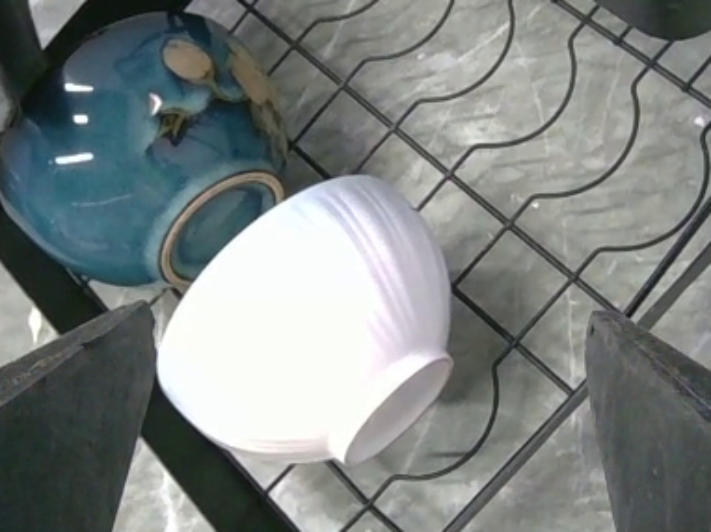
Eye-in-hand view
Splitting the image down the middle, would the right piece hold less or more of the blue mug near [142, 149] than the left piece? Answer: less
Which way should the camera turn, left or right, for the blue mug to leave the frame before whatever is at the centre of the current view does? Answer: right
